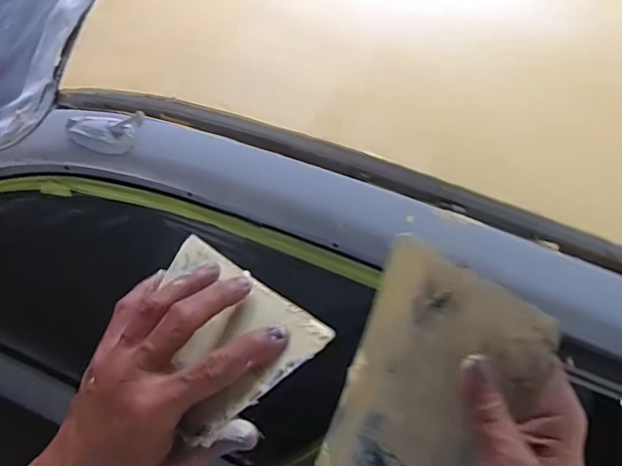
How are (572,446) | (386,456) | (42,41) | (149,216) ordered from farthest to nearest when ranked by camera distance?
(42,41)
(149,216)
(386,456)
(572,446)

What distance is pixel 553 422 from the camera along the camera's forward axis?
273 millimetres

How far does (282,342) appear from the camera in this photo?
0.288 meters

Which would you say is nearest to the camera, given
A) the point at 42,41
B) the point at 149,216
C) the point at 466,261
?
the point at 466,261

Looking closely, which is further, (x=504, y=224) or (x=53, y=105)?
(x=53, y=105)

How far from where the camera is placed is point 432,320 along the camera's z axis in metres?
0.293

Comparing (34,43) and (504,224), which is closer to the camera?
(504,224)

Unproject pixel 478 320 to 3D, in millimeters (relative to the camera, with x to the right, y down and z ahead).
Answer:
(92, 48, 288)

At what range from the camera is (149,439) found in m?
0.270

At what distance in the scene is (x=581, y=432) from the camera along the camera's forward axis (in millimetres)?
274

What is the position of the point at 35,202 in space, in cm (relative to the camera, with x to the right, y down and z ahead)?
(-31.6, -3.5, 56.6)

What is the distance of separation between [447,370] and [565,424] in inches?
2.41

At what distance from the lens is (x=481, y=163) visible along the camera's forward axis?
763 mm

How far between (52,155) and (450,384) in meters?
0.459

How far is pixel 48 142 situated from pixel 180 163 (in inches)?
6.13

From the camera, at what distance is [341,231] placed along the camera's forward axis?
1.564 ft

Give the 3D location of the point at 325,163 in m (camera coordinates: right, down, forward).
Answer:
(0.014, -0.069, 0.497)

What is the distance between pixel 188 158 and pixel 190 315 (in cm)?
25.7

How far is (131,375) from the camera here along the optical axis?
278 millimetres

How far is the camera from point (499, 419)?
0.271m

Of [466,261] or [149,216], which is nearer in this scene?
[466,261]

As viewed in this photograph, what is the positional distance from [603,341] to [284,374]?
327 millimetres

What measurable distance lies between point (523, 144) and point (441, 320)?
1.804 ft
